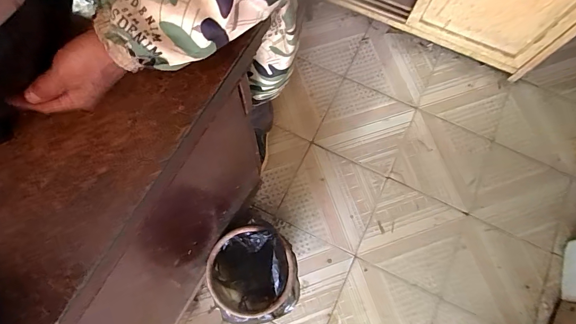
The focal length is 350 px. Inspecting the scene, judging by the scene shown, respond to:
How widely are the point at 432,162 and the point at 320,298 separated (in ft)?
1.870

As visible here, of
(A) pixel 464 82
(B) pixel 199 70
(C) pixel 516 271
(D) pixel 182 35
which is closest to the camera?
(D) pixel 182 35

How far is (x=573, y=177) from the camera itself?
1.093 m

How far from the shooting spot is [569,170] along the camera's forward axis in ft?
3.569

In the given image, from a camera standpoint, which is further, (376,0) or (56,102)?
(376,0)

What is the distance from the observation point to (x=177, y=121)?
0.397 m

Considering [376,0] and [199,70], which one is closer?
[199,70]

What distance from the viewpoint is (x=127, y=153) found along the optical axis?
38.6cm

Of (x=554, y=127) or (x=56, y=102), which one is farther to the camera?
(x=554, y=127)

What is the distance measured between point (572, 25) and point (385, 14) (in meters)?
0.538

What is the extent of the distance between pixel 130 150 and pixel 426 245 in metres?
0.987

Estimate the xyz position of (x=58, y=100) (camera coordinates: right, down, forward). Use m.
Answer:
(-0.240, -0.064, 0.359)

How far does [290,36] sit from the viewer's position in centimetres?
50.6

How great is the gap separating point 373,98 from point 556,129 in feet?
1.834

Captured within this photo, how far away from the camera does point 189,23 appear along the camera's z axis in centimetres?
32.3

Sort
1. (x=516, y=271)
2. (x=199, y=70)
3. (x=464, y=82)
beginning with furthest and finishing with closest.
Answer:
1. (x=464, y=82)
2. (x=516, y=271)
3. (x=199, y=70)

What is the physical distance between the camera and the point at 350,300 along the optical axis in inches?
42.71

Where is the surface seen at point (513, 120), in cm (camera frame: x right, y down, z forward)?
(75.6, -14.0, 118.0)

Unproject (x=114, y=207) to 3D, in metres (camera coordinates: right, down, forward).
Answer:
(-0.185, 0.048, 0.366)

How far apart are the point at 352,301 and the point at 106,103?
94.2 cm

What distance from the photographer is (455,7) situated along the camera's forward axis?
3.559 feet

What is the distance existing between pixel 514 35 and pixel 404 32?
0.357m

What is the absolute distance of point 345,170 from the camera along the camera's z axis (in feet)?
3.896
